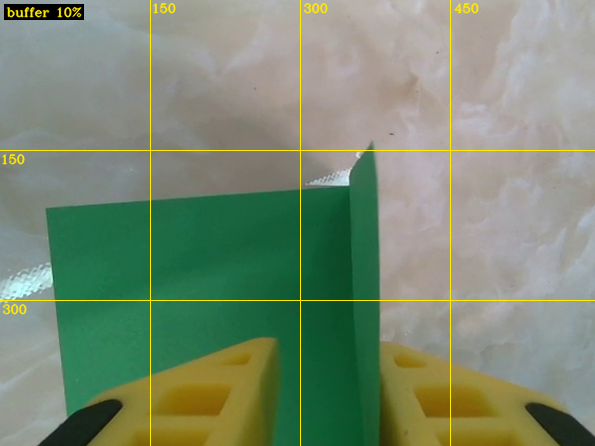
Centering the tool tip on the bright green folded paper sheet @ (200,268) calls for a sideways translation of 4 centimeters left.
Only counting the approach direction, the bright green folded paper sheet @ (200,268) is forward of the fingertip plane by 4 centimeters.
